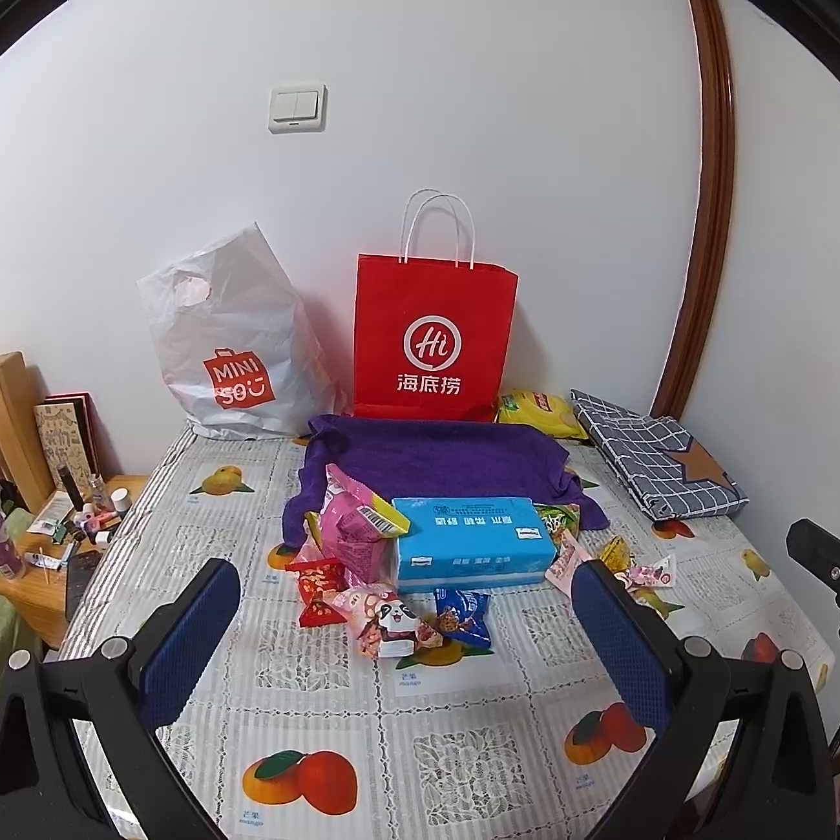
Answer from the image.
**Question:** Using the camera axes x right, y down, z forward, what are the x, y, z coordinates of the blue tissue pack in centimeters?
**Answer:** (6.2, 8.5, 36.1)

